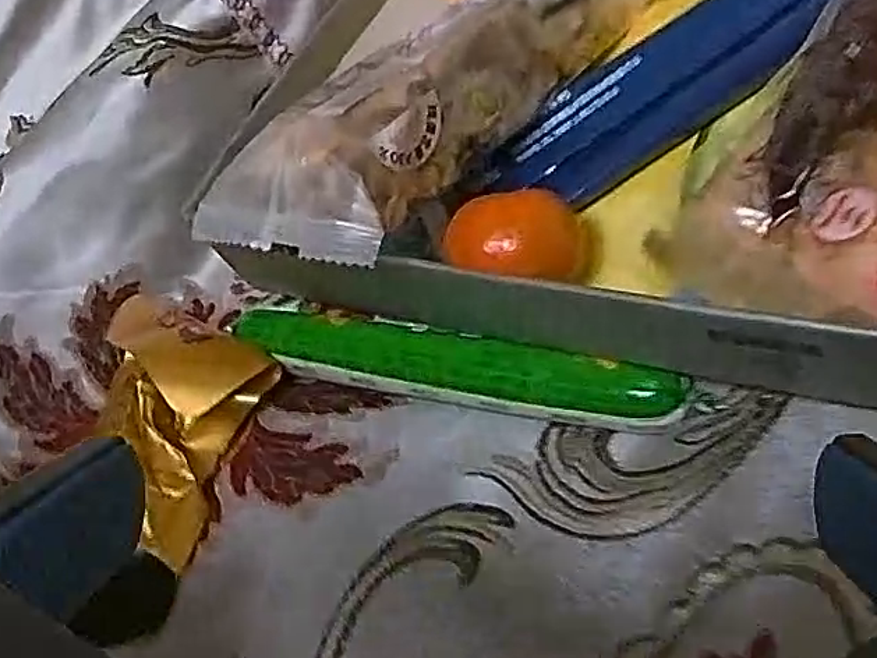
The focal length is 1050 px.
Q1. Suppose you trimmed away the right half of the picture. Would most of the gold pouch near [190, 432] remain? Answer in JSON.
A1. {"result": "yes"}

Q2. Compared with the gold pouch near [190, 432], does the orange fruit near [517, 237] have more room between it and the photo's bottom edge? Answer in JSON.
A2. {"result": "yes"}

Q3. If the gold pouch near [190, 432] swapped spots with whatever lies at the centre of the frame, would the centre item head left or right? Answer in JSON.
A3. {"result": "left"}

